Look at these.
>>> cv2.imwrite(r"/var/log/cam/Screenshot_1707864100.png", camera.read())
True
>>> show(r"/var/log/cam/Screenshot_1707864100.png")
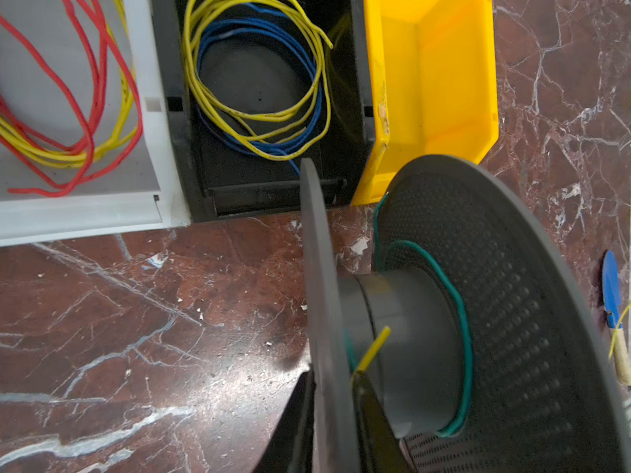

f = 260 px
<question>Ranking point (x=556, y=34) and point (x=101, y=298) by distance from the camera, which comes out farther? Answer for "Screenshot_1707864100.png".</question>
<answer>Point (x=556, y=34)</answer>
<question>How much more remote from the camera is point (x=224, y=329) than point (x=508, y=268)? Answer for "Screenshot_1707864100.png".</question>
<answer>14.4 centimeters</answer>
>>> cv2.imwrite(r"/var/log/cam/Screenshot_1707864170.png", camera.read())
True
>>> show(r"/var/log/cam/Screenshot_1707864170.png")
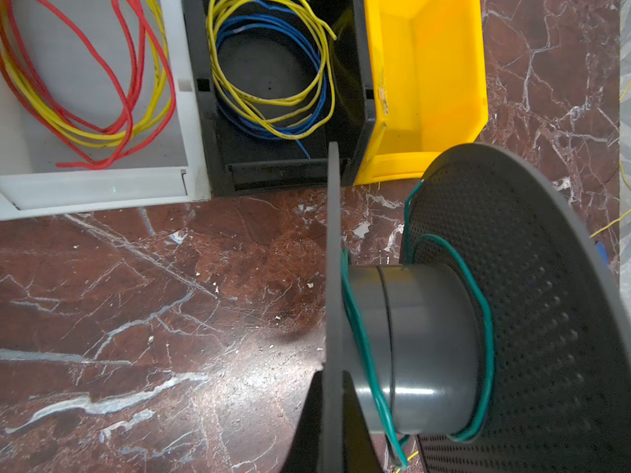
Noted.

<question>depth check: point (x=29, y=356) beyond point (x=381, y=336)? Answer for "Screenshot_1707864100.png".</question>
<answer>Yes</answer>
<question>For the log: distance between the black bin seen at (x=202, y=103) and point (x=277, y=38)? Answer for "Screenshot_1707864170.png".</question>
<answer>13.5 centimeters</answer>
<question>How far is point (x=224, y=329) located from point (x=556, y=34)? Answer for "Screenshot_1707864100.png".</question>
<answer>55.3 centimeters</answer>
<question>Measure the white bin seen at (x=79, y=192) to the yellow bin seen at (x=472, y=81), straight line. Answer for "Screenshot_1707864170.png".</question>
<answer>31.7 centimeters</answer>
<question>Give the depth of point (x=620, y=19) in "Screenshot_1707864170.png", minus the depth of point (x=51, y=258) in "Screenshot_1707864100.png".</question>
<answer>25.2 centimeters</answer>
